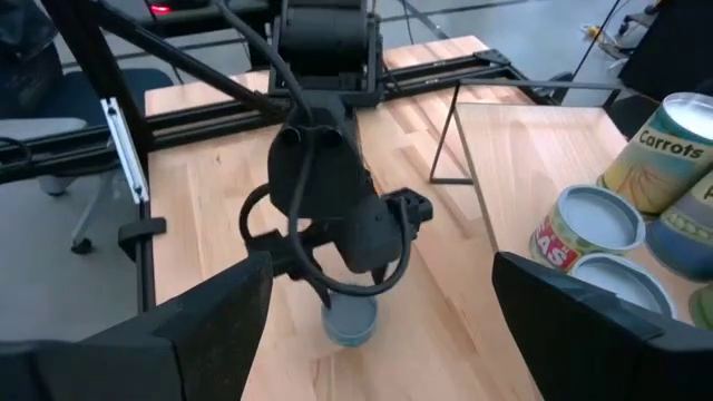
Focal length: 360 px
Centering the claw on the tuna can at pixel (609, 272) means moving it 17 cm to the right and 8 cm down.
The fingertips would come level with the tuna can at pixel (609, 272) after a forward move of 12 cm.
